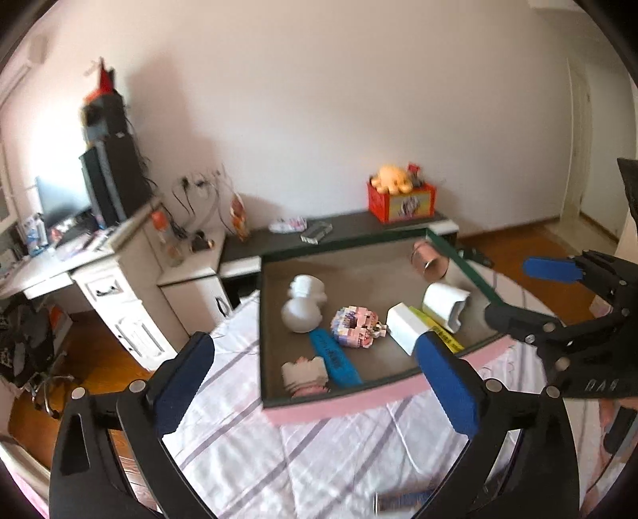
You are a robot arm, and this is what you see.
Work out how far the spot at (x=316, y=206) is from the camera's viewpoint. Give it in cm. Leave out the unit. 128.5
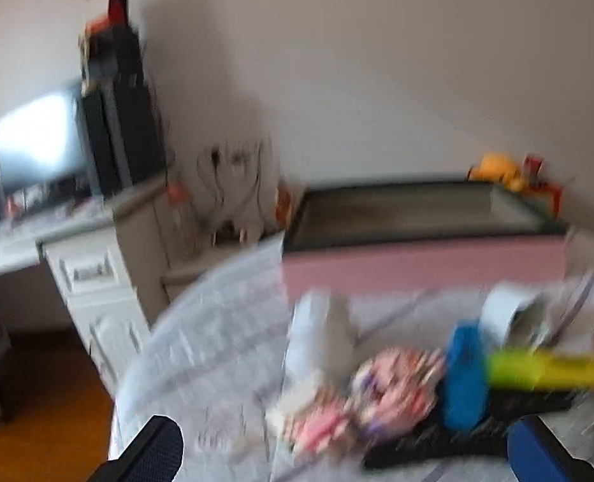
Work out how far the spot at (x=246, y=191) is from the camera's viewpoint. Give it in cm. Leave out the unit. 148.9
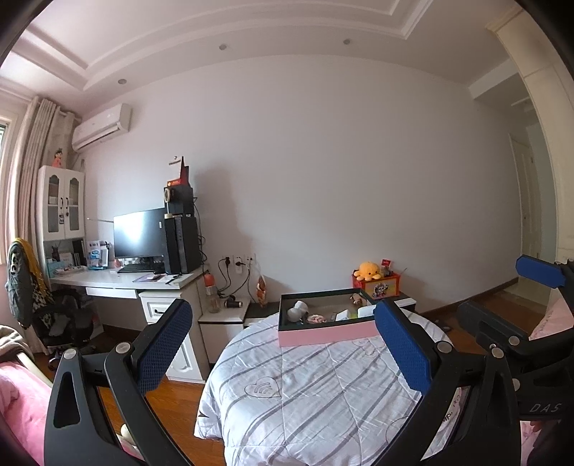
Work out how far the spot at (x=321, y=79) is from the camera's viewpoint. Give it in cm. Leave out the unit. 157.4
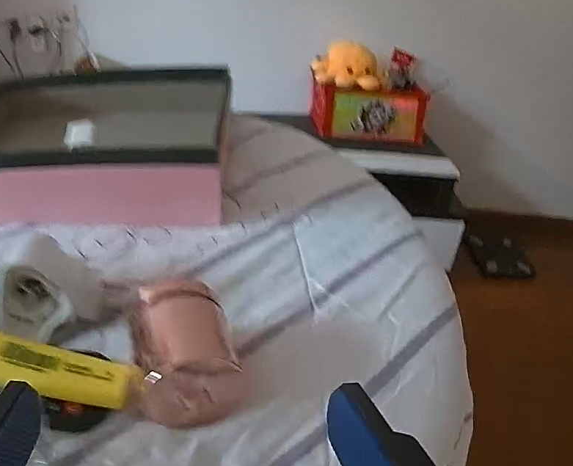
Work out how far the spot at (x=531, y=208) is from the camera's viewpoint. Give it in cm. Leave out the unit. 173.9
